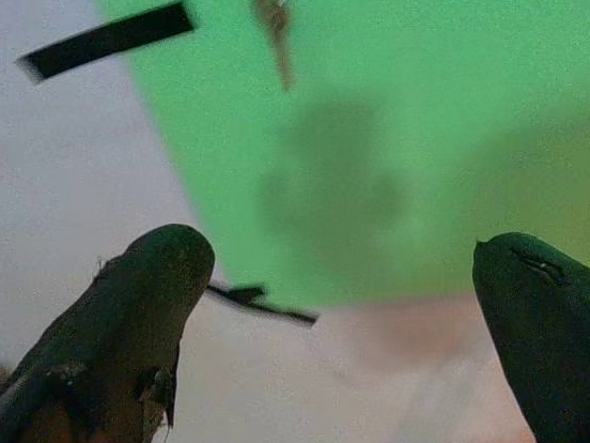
### The key at (x=274, y=16) nearer to the lens than the spot at (x=307, y=408)?
Yes.

### The spot at (x=173, y=29) nearer to the lens than the spot at (x=169, y=279)?
No.

### From where this photo was taken, how far away is the spot at (x=138, y=302) in inches? Roughly is fine.
The z-distance from the camera to the spot at (x=138, y=302) is 3 inches.

